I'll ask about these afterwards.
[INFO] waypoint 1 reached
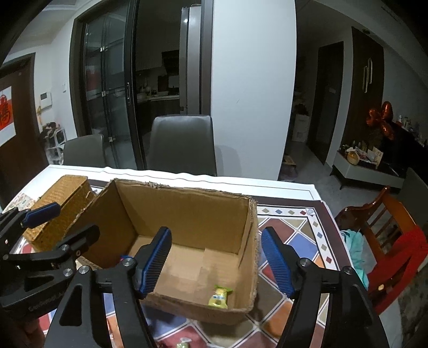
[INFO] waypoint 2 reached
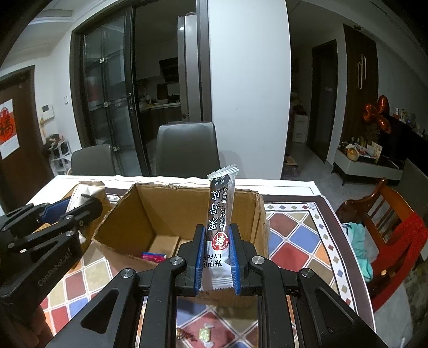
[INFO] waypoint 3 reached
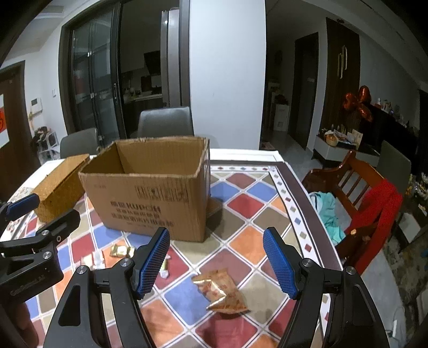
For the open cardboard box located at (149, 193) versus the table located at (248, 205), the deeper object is the table.
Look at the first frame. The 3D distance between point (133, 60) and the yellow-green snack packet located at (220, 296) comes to 65.9 in.
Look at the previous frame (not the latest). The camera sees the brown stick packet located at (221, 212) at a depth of 4.9 in.
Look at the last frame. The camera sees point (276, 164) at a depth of 22.1 in.
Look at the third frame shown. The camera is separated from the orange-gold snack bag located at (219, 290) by 7.5 in.
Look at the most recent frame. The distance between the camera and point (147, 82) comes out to 117.1 in.
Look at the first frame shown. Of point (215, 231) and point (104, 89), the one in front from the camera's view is point (215, 231).
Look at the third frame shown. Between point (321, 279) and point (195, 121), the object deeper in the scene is point (195, 121).
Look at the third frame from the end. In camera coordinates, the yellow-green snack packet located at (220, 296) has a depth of 8.7 in.
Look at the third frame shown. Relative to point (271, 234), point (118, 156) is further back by 10.2 in.
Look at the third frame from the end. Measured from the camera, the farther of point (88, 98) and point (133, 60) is point (88, 98).
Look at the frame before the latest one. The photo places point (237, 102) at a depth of 43.6 in.
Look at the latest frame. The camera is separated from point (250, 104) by 48.0 in.
